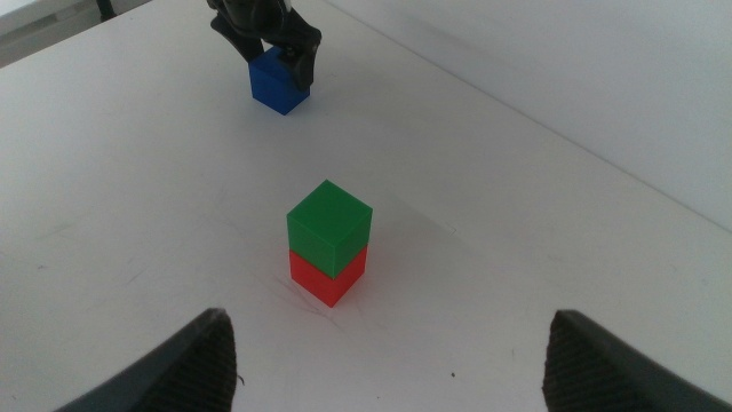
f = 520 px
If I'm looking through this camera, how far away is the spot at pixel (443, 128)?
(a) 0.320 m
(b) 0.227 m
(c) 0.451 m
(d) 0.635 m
(d)
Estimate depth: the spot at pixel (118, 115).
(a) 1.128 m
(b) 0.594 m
(b)
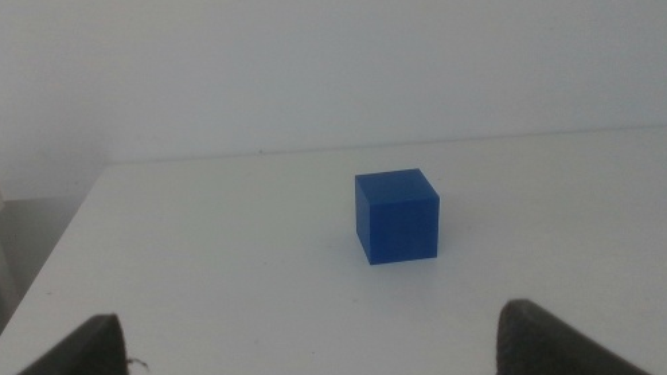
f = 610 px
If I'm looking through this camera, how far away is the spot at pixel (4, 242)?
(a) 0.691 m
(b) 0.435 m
(a)
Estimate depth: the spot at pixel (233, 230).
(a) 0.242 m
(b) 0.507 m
(b)
